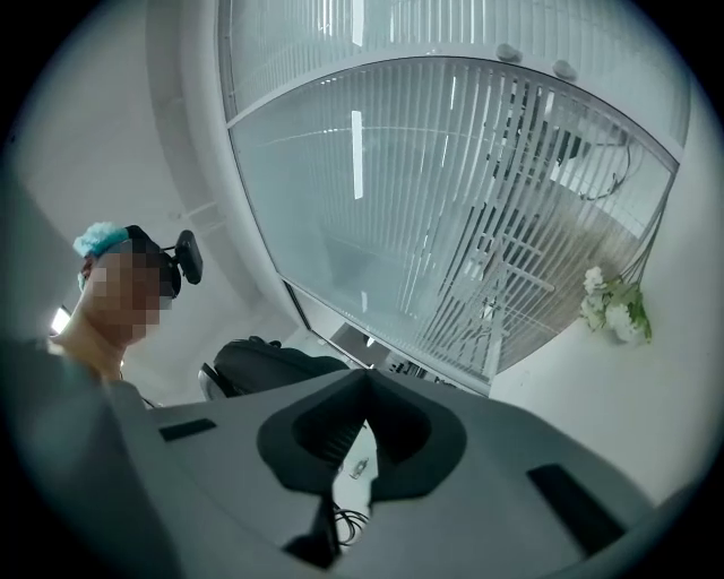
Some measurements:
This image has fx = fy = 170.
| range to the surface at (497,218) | 29.6 cm |
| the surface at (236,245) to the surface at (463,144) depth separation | 137.7 cm |
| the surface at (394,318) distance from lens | 74.5 cm |
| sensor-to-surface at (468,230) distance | 35.2 cm |
